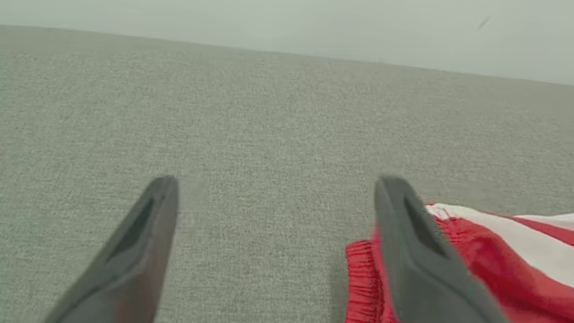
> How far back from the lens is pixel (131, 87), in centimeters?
37.1 cm
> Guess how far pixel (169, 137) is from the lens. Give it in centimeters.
32.5 cm
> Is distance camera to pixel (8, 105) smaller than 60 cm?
Yep
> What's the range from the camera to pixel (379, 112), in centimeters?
39.0 cm
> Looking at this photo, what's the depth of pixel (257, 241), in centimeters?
26.9 cm
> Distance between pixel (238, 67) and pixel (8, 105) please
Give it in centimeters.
18.1 cm
